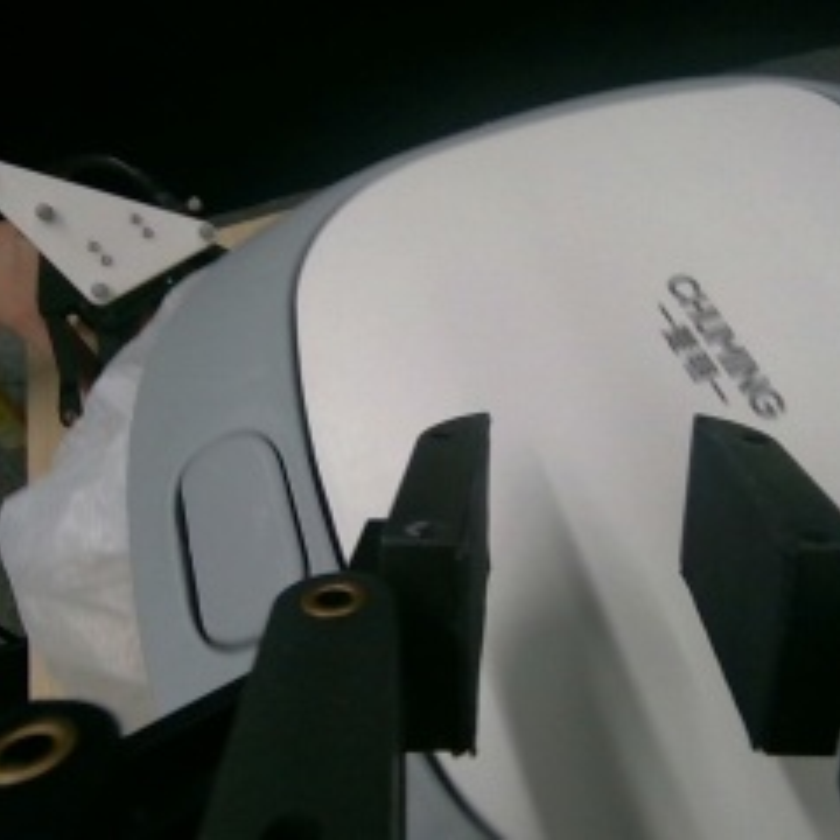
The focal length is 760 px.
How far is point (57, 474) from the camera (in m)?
0.159
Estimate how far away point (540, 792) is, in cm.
10.8
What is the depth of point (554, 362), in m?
0.147
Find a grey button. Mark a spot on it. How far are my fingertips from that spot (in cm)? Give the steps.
Where the fingertips would meet: at (572, 478), depth ≈ 11.2 cm
Grey button: at (232, 561), depth ≈ 12.9 cm
Ahead = object depth − fingertip depth = 12.9 − 11.2 = 1.7 cm
Right of the fingertips ≈ -5.6 cm
Down from the fingertips ≈ 1.5 cm
Total distance = √(ahead² + right² + down²) = √(1.7² + (-5.6)² + 1.5²) = 6.0 cm
